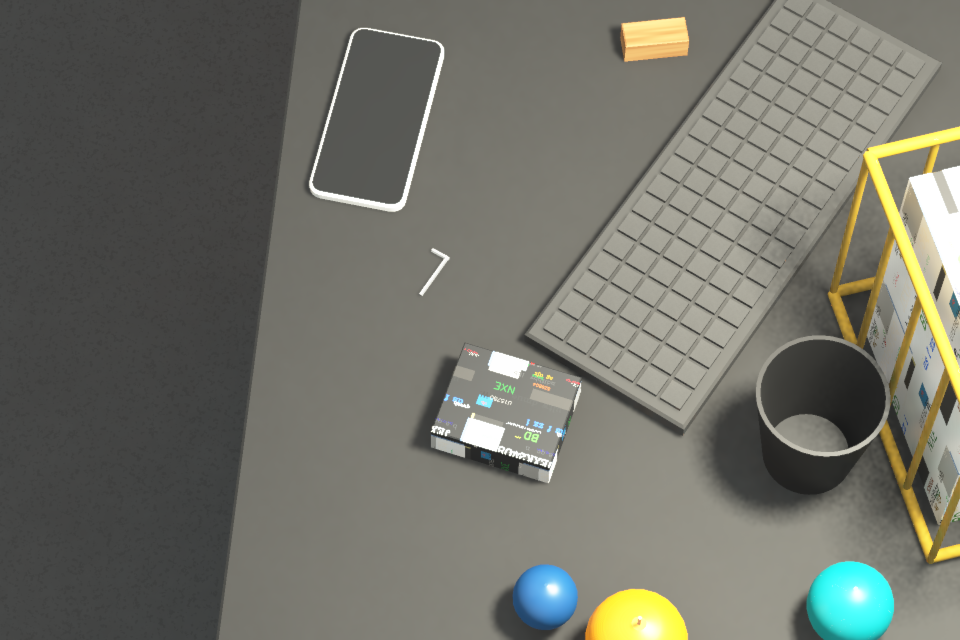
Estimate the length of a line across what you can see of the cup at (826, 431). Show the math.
Actual span ≈ 10.4 cm
Opposite edges: (816, 336), (832, 487)
Apparent span = √((832 − 816)² + (487 − 336)²) = 152 px
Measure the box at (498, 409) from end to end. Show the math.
Actual span ≈ 8.6 cm
Opposite edges: (445, 393), (566, 430)
Apparent span = √((566 − 445)² + (430 − 393)²) = 127 px
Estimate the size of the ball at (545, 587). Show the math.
Actual span ≈ 4.2 cm
Opposite edges: (545, 564), (545, 629)
Apparent span = 629 − 564 = 65 px
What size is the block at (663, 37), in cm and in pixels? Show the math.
Actual span ≈ 4.8 cm
Opposite edges: (621, 42), (687, 35)
Apparent span = √((687 − 621)² + (42 − 35)²) = 66 px
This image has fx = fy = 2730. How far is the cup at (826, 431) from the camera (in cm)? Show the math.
Distance from the camera = focal length × actual span / apparent span = 2730 × 10.4 / 152 = 186.8 cm
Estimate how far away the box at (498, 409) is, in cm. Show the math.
Distance from the camera = focal length × actual span / apparent span = 2730 × 8.6 / 127 = 184.9 cm
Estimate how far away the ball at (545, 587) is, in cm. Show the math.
Distance from the camera = focal length × actual span / apparent span = 2730 × 4.2 / 65 = 176.4 cm
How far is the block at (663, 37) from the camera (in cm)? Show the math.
Distance from the camera = focal length × actual span / apparent span = 2730 × 4.8 / 66 = 198.5 cm
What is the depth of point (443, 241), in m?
1.938
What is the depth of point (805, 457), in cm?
177.2
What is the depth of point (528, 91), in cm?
199.7
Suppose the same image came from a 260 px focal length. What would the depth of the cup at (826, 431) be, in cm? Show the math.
Distance from the camera = focal length × actual span / apparent span = 260 × 10.4 / 152 = 17.8 cm
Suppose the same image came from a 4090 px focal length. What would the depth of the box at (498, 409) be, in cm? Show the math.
Distance from the camera = focal length × actual span / apparent span = 4090 × 8.6 / 127 = 277.0 cm
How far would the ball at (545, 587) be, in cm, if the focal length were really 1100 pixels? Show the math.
Distance from the camera = focal length × actual span / apparent span = 1100 × 4.2 / 65 = 71.1 cm
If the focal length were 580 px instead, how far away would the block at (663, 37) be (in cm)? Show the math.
Distance from the camera = focal length × actual span / apparent span = 580 × 4.8 / 66 = 42.2 cm
